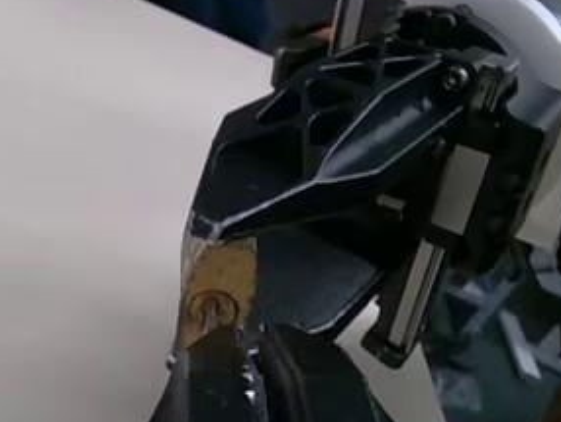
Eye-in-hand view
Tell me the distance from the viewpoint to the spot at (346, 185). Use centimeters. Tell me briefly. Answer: 12.7 centimetres, roughly.
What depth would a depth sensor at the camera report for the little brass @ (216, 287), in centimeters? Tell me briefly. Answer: 10.5 centimetres.
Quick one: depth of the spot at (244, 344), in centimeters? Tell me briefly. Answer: Looks like 8.5 centimetres.
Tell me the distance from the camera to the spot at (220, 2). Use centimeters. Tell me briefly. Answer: Close to 82.9 centimetres.
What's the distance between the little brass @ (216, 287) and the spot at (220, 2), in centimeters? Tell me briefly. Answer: 76.0 centimetres
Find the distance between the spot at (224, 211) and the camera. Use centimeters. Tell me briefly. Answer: 11.0 centimetres.
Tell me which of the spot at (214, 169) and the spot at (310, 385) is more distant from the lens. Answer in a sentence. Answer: The spot at (214, 169) is more distant.
